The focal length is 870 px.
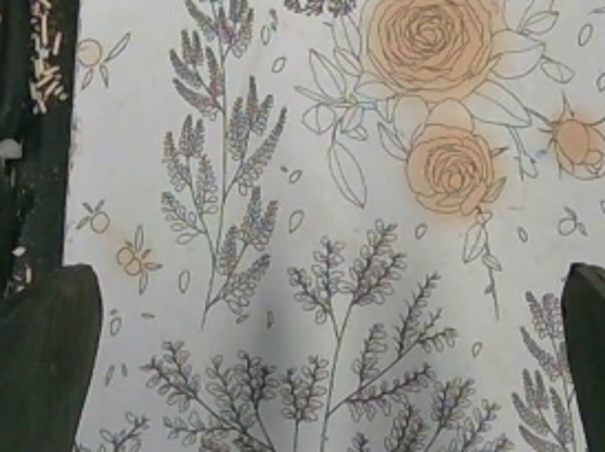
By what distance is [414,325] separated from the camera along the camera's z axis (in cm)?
25.2

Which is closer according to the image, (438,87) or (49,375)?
(49,375)

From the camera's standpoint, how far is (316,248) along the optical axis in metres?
0.255

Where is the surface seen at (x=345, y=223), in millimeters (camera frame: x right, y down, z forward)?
(13, -1, 256)

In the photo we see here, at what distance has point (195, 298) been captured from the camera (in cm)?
25.6

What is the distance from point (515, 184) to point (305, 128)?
64 millimetres

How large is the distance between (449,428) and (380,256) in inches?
2.07

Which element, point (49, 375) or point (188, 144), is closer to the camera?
point (49, 375)

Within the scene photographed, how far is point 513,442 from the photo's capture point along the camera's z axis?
248 mm

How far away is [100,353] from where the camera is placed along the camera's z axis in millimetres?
256

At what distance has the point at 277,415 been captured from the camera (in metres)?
0.252

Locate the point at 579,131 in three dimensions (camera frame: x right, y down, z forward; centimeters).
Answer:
(8.3, -2.8, 25.5)

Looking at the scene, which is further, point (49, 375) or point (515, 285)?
point (515, 285)

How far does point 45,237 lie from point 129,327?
39 mm

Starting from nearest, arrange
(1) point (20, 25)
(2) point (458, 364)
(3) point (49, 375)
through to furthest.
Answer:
(3) point (49, 375) < (2) point (458, 364) < (1) point (20, 25)

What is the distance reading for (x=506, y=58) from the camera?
258 mm

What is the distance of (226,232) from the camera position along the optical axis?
257mm

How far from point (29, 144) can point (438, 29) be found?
0.432ft

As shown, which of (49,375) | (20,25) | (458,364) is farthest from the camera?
(20,25)

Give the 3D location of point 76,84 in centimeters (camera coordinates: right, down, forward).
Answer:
(-6.8, -4.3, 26.4)

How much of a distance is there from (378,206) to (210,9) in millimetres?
79

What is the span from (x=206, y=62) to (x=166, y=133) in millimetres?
25

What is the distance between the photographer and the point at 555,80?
0.257 meters
